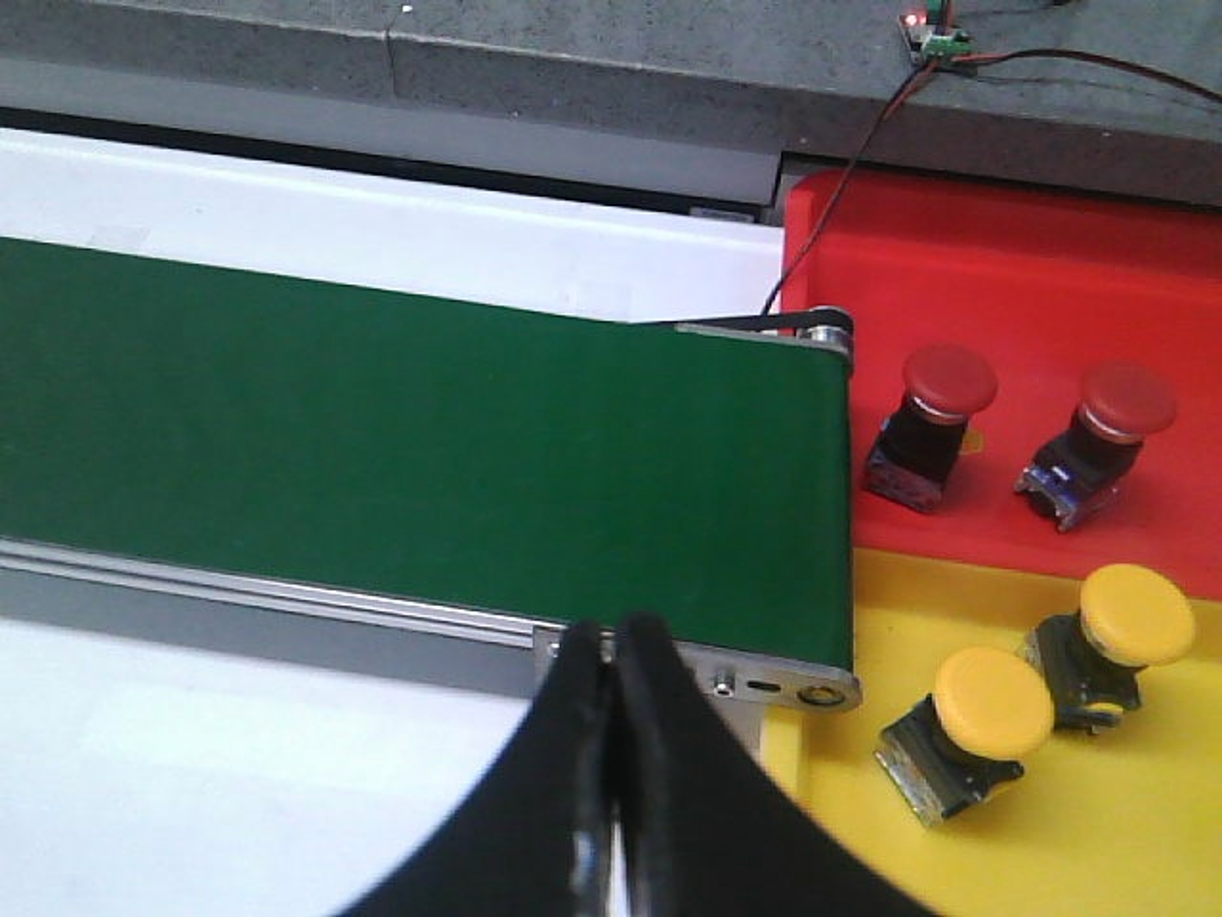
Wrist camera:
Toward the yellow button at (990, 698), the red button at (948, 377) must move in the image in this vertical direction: down.
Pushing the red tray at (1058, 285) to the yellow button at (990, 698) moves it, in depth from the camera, closer
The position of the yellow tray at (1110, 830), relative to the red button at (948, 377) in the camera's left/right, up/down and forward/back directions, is 5 cm right, 17 cm down and 4 cm back.
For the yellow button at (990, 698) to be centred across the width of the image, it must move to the left.
